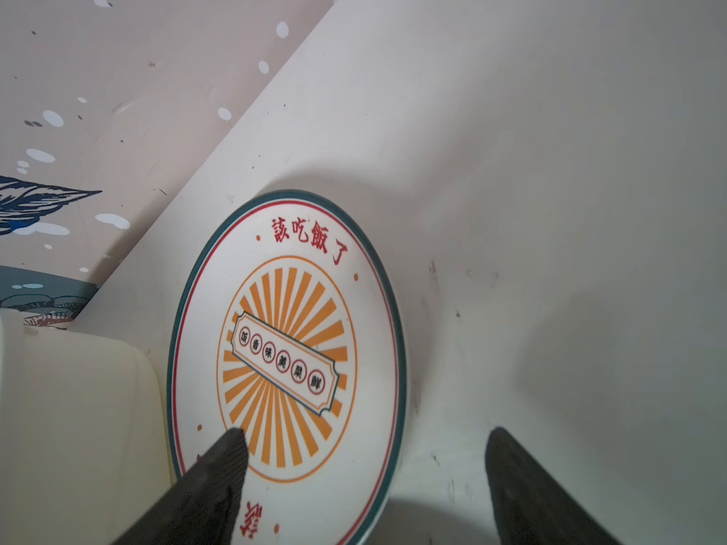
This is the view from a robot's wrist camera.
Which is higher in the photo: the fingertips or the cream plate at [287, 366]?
the cream plate at [287, 366]
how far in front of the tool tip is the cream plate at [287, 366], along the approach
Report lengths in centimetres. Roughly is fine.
approx. 7 cm
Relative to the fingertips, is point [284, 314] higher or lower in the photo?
higher
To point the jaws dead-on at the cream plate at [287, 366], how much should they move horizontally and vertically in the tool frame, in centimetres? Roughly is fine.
left: 4 cm / down: 3 cm
